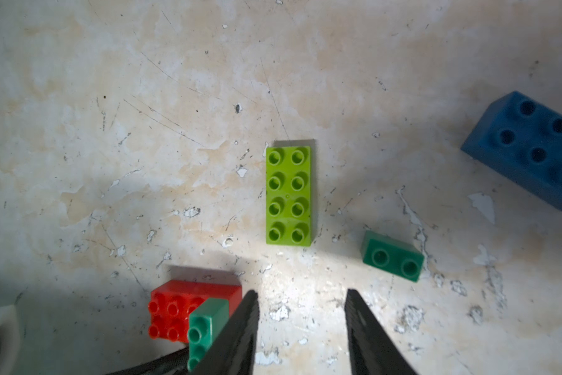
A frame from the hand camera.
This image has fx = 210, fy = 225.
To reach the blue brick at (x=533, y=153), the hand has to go right.
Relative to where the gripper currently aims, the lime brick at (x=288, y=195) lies 0.5 cm to the left and 1.6 cm up.
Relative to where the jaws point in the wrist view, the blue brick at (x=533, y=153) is 5.1 cm up.
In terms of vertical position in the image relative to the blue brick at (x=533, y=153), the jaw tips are further down.
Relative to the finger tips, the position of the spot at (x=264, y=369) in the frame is lower.
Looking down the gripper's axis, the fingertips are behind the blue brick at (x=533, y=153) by 4.2 cm.
